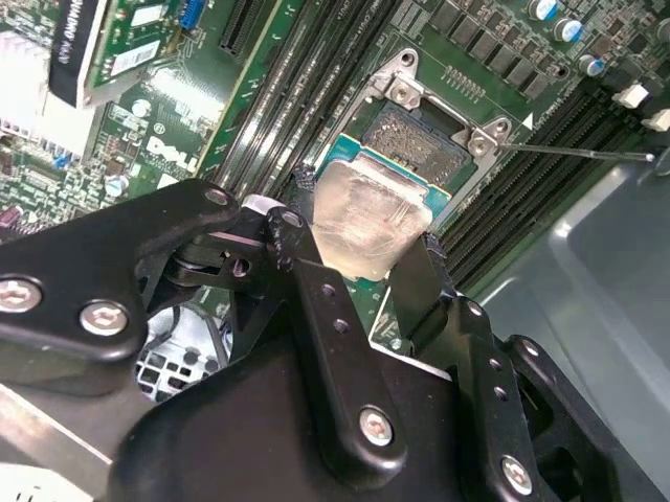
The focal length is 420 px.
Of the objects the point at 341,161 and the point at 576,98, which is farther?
the point at 576,98

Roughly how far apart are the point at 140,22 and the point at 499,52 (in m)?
0.14

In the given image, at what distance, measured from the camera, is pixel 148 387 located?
0.28m

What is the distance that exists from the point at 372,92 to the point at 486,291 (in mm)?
137

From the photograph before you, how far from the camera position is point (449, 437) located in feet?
0.25

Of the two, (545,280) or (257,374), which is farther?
(545,280)

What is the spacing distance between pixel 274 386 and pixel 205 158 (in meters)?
0.13

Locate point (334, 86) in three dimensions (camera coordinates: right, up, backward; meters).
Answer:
(0.001, 0.073, -0.186)

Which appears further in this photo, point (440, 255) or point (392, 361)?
point (440, 255)

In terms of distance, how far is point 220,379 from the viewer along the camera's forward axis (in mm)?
66

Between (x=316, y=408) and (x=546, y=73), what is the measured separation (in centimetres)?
18.3

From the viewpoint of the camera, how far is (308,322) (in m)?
0.08

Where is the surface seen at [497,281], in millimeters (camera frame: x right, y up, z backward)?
(98, -19, -245)

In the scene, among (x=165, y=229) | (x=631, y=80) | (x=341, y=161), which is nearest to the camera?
(x=165, y=229)

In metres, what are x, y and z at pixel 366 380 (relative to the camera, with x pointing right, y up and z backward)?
(0.006, -0.022, -0.070)

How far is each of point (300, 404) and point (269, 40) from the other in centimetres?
13.7

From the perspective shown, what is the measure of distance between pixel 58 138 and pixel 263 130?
0.10 meters

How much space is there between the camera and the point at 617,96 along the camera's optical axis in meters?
0.17

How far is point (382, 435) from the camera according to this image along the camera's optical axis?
2.41 inches

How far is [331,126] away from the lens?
196mm

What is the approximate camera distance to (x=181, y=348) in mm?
306

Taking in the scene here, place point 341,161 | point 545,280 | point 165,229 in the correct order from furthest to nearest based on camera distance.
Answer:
1. point 545,280
2. point 341,161
3. point 165,229

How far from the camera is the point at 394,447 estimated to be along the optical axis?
61 mm
